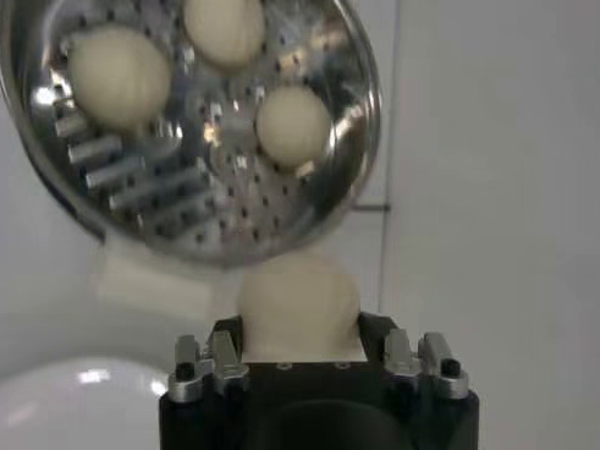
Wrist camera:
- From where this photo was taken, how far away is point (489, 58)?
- 543 millimetres
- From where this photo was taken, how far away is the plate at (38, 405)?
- 394 millimetres
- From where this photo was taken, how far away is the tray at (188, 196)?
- 353 millimetres
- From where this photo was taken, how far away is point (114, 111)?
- 305 millimetres
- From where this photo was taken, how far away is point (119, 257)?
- 279 millimetres
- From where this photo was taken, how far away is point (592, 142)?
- 416 millimetres
